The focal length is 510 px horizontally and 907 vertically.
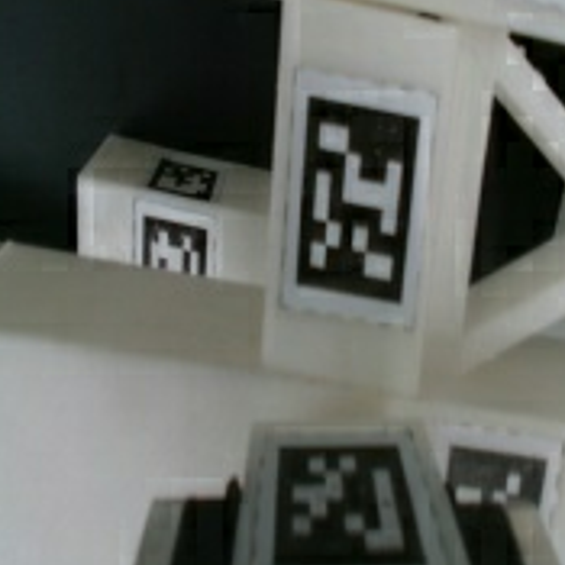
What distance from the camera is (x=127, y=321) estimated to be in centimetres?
10.1

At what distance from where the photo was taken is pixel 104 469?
97mm

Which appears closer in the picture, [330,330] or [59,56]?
[330,330]

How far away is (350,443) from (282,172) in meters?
0.030

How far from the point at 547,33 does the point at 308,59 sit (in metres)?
0.040

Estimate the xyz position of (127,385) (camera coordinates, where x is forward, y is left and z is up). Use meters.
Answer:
(0.094, 0.028, -0.011)

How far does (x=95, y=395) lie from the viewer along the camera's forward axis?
9.4 centimetres

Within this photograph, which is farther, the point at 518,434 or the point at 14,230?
the point at 14,230

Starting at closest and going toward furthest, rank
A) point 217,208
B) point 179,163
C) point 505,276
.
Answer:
point 505,276
point 217,208
point 179,163

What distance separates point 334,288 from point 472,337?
0.030 meters

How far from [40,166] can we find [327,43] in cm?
14.2

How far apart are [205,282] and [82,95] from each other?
0.097 m

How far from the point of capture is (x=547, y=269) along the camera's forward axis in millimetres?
102

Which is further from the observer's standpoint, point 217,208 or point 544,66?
point 544,66

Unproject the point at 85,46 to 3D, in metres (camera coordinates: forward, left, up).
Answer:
(0.183, 0.069, 0.047)

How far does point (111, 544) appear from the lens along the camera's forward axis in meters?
0.099

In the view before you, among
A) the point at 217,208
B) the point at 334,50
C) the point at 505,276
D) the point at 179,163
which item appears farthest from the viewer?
the point at 179,163

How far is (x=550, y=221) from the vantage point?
19.4 centimetres

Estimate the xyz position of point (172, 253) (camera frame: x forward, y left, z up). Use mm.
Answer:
(163, 35, 5)

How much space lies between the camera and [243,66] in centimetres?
18.4

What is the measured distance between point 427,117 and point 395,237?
0.043ft

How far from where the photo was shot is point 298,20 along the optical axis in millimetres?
86

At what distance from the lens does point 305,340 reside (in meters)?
0.095
